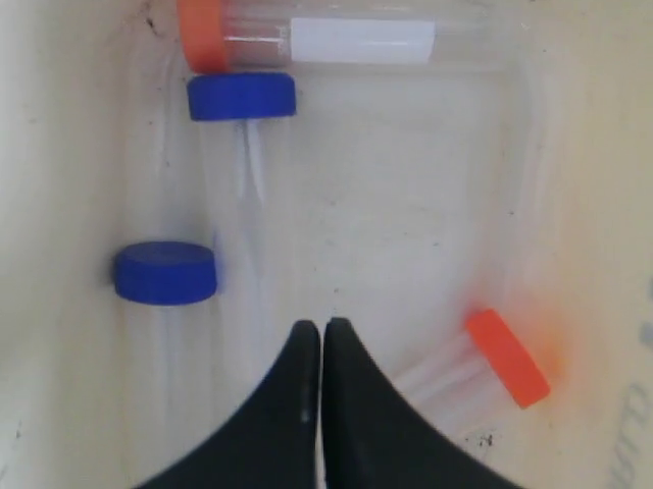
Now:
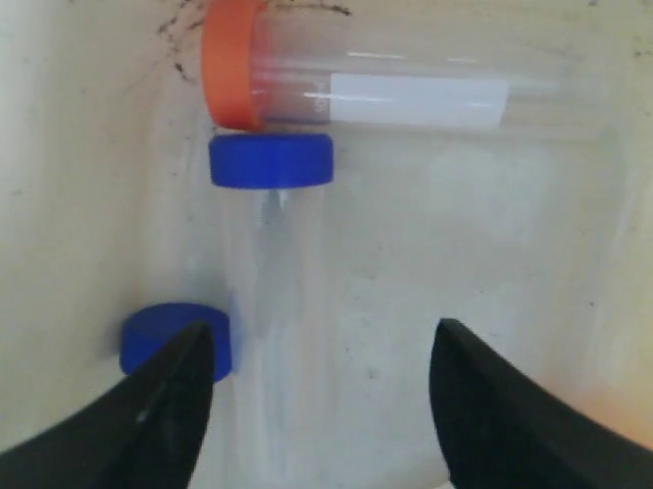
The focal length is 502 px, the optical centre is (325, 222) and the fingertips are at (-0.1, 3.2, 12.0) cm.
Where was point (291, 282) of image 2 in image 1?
[264, 210]
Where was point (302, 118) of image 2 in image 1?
[266, 61]
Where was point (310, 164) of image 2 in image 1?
[276, 98]
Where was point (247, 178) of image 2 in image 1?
[224, 111]
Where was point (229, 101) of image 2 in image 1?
[204, 46]
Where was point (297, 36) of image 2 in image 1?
out of view
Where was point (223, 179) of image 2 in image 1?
[203, 114]
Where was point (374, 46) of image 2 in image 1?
out of view
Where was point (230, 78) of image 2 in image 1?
[204, 27]
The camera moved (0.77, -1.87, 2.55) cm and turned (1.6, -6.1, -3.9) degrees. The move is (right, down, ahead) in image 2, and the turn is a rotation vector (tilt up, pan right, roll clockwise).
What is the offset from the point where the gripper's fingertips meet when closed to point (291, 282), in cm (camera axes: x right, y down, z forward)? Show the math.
Same point in image 1: (264, 210)
Lens distortion: small
Without the rotation = (264, 210) rotated by (-1.6, 6.1, 3.9) degrees = (318, 222)
Parallax in y = 222 − 282 = -60 px
Pixels from centre = 222 − 222 = 0 px
Depth = (focal length × move down − pixels from centre × move ahead) / parallax = (502 × (-1.87) − 0 × 2.55) / (-60) = (-938.74 − 0) / (-60) = -938.74 / (-60) = 15.6 cm
Right of the camera = (x − centre x) × depth / focal length = (291 − 325) × 15.6 / 502 = -1.1 cm
Down from the camera = (y − centre y) × depth / focal length = (282 − 222) × 15.6 / 502 = 1.9 cm
From the fingertips = (right, down, depth) − fingertips = (-1.1, 1.9, 15.6) − (-0.1, 3.2, 12.0) = (-1.0, -1.3, 3.6) cm
Would the fingertips close on that exact spot? no
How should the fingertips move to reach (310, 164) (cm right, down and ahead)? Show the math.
Same point in image 1: (276, 98)
Lens distortion: small
Without the rotation = (276, 98) rotated by (-1.6, 6.1, 3.9) degrees = (338, 112)
Parallax in y = 112 − 164 = -52 px
Pixels from centre = 112 − 222 = -110 px
Depth = (focal length × move down − pixels from centre × move ahead) / parallax = (502 × (-1.87) − (-110) × 2.55) / (-52) = (-938.74 − (-280.5)) / (-52) = -658.24 / (-52) = 12.7 cm
Right of the camera = (x − centre x) × depth / focal length = (310 − 325) × 12.7 / 502 = -0.4 cm
Down from the camera = (y − centre y) × depth / focal length = (164 − 222) × 12.7 / 502 = -1.5 cm
From the fingertips = (right, down, depth) − fingertips = (-0.4, -1.5, 12.7) − (-0.1, 3.2, 12.0) = (-0.3, -4.7, 0.7) cm
Would the fingertips close on that exact spot? no
